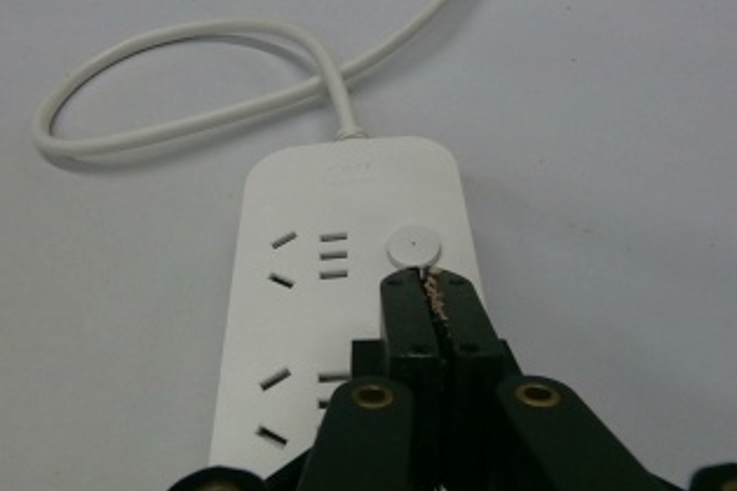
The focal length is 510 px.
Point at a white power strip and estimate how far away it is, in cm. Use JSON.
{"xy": [353, 207], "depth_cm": 15.0}
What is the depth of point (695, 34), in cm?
23.2
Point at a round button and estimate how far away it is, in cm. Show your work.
Pixel: (411, 247)
Endpoints: (388, 246), (440, 246)
Size in pixels = 440 - 388 = 52 px
Real size ≈ 1.4 cm
Distance from the camera = focal length · real size / size in pixels = 510 · 1.4 / 52 = 13.7 cm
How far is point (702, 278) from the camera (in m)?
0.16
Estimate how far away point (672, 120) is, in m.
0.20
